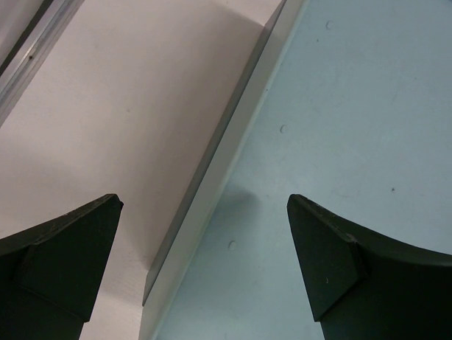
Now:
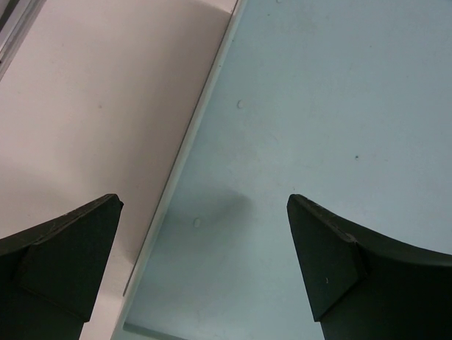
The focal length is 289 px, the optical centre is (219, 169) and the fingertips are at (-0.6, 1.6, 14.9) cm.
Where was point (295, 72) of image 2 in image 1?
[339, 101]
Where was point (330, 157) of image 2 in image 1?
[367, 188]
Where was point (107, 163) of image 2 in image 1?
[128, 166]
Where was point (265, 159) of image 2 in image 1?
[303, 186]
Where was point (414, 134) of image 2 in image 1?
out of view
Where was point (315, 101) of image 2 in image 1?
[357, 131]
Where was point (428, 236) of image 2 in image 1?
out of view
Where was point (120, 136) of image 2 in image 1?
[144, 141]
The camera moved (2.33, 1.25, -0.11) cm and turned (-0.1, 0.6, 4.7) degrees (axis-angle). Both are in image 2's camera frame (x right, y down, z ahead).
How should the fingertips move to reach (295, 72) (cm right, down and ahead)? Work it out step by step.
In image 1: (339, 101)
Lens distortion: small
Corrected for the turn = (339, 101) rotated by (0.1, -0.6, -4.7) degrees = (330, 91)
Shift in x = 330 - 295 = 35 px
Pixels from centre = 330 - 219 = 111 px
Depth = (focal length · move right - pixels from centre · move ahead) / shift = (289 · 2.33 - 111 · (-0.11)) / 35 = (673.37 - (-12.21)) / 35 = 685.58 / 35 = 19.6 cm
Right of the camera = (x - centre x) · depth / focal length = (295 - 219) · 19.6 / 289 = 5.2 cm
Down from the camera = (y - centre y) · depth / focal length = (72 - 169) · 19.6 / 289 = -6.6 cm
Offset = (right, down, depth) - fingertips = (5.2, -6.6, 19.6) - (-0.6, 1.6, 14.9) = (5.8, -8.2, 4.7) cm
Between the fingers? no
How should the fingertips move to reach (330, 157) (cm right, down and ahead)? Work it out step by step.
In image 1: (367, 188)
Lens distortion: small
Corrected for the turn = (367, 188) rotated by (0.1, -0.6, -4.7) degrees = (364, 175)
Shift in x = 364 - 330 = 34 px
Pixels from centre = 364 - 219 = 145 px
Depth = (focal length · move right - pixels from centre · move ahead) / shift = (289 · 2.33 - 145 · (-0.11)) / 34 = (673.37 - (-15.95)) / 34 = 689.32 / 34 = 20.3 cm
Right of the camera = (x - centre x) · depth / focal length = (330 - 219) · 20.3 / 289 = 7.8 cm
Down from the camera = (y - centre y) · depth / focal length = (157 - 169) · 20.3 / 289 = -0.8 cm
Offset = (right, down, depth) - fingertips = (7.8, -0.8, 20.3) - (-0.6, 1.6, 14.9) = (8.4, -2.4, 5.4) cm
Between the fingers? no
